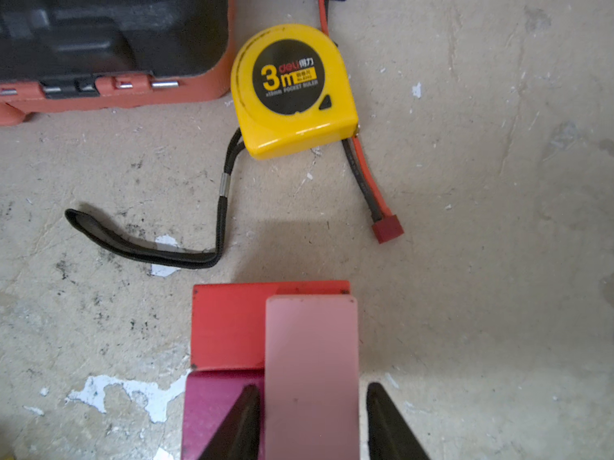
Operator: what side of the red block @ x=228, y=307 is the gripper on, horizontally speaking, in this image?
1. right
2. left
Robot: 1. right
Operator: i'm wondering: would 1 centimeter forward take the fingertips past the red block @ x=228, y=307?
1. Yes
2. No
Robot: 2. No
Operator: Is the gap between the gripper fingertips and the pink block @ x=310, y=322 at most 1 centimeter, measured in a straight line?
1. No
2. Yes
Robot: 1. No
Operator: down or up in the image to keep the gripper away from the red block @ x=228, y=307?
1. up
2. down
Robot: 2. down
